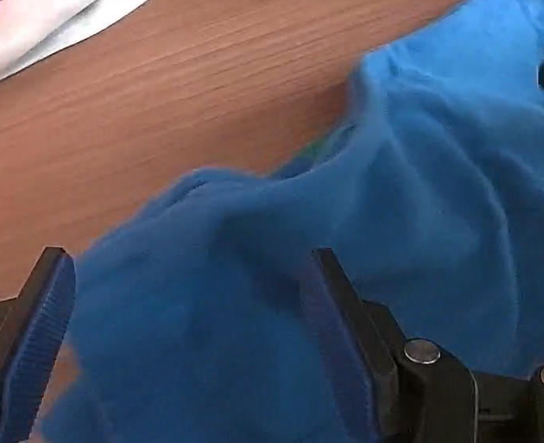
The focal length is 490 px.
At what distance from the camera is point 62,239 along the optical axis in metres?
0.213

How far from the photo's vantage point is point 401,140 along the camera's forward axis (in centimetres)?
21.9

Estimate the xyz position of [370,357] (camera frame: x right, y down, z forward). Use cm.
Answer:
(1.7, 2.3, 8.0)

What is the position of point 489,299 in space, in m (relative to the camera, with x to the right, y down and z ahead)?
(0.096, 0.037, 0.198)

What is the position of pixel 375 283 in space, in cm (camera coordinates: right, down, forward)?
(4.1, 2.5, 19.0)

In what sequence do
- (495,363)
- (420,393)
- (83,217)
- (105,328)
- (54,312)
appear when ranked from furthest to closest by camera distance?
(83,217), (495,363), (105,328), (54,312), (420,393)

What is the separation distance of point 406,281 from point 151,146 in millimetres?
139

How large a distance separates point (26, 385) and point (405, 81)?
0.232 m

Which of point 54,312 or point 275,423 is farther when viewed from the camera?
point 275,423

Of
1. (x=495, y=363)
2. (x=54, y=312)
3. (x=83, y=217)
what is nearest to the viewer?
(x=54, y=312)

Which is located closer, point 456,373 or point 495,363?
point 456,373

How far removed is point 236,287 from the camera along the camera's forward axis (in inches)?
6.43

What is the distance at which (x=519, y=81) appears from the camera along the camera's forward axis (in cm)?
27.4

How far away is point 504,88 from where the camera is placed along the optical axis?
268 millimetres

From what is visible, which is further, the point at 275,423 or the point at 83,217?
the point at 83,217

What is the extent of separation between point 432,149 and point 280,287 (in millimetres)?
105

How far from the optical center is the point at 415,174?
0.210 metres

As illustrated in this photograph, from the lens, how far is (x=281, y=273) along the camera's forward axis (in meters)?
0.166

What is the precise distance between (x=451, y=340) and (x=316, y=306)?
4.42 inches

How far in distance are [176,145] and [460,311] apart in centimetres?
15.8

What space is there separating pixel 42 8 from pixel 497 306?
286 mm

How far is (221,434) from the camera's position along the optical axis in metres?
0.154

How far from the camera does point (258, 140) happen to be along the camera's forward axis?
247 mm
